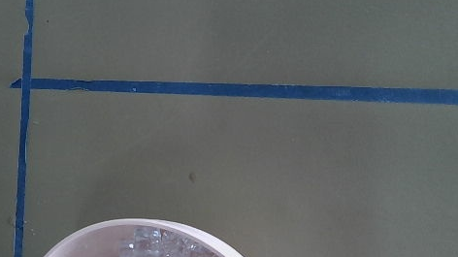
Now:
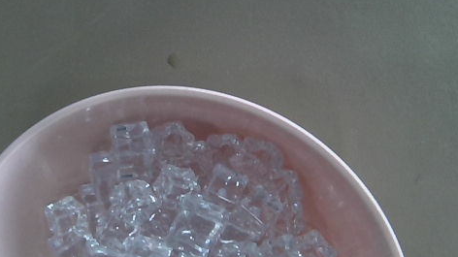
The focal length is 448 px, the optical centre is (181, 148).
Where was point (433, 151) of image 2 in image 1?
out of view
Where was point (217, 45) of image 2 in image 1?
[226, 172]
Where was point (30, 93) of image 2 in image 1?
[91, 181]
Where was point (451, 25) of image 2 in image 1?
[405, 189]
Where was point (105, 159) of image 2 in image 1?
[131, 245]
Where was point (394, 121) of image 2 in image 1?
[352, 254]
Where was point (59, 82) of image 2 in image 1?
[112, 178]
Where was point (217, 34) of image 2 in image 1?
[227, 164]
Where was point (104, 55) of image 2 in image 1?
[145, 164]
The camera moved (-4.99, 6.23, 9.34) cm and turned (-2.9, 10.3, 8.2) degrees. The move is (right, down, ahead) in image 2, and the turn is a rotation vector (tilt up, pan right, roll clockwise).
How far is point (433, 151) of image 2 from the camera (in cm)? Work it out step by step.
In image 1: out of view, so can't triangulate
Estimated depth ≈ 26.0 cm
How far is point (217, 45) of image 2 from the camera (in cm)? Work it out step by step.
In image 1: (226, 172)
Lens distortion: small
With the camera's turn undone = (226, 172) rotated by (2.9, -10.3, -8.2) degrees = (147, 148)
Disparity in y = 148 − 45 = 103 px
Pixels from centre = 148 − 148 = 0 px
Depth = (focal length × move down − pixels from centre × move ahead) ÷ disparity = (448 × 6.23 − 0 × 9.34) ÷ 103 = (2791.04 − 0) ÷ 103 = 2791.04 ÷ 103 = 27.1 cm
